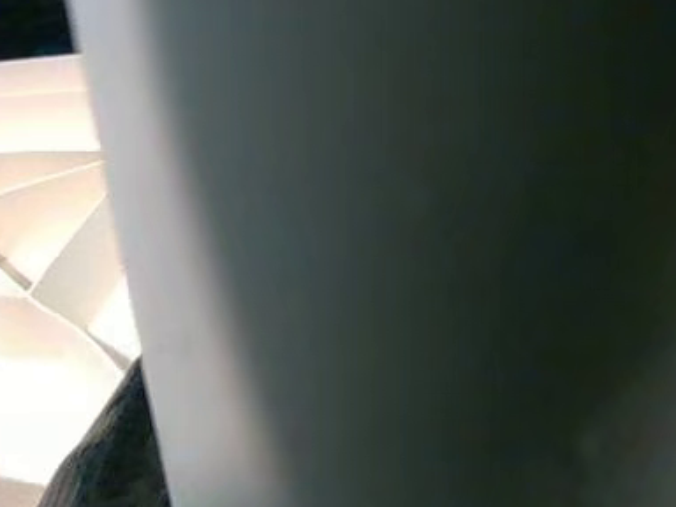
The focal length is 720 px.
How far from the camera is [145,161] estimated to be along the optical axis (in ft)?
0.19

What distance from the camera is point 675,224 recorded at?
4.9 cm

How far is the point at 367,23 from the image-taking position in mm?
45

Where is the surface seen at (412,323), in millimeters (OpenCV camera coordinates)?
(5, 5, 51)

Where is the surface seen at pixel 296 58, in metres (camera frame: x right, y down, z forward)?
(-0.003, -0.013, 0.047)

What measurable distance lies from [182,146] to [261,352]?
0.057 ft

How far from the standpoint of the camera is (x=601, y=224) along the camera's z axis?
48mm

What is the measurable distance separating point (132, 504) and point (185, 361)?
16mm

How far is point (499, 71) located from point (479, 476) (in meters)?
0.03

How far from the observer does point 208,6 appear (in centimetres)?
4.9

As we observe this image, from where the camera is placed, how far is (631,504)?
0.06 m

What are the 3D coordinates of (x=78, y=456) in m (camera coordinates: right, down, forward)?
(-0.025, 0.020, 0.070)

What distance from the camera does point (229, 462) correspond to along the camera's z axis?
0.204 ft

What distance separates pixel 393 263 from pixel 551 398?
16mm

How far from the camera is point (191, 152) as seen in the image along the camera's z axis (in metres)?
0.05

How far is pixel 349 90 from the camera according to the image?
1.84 inches
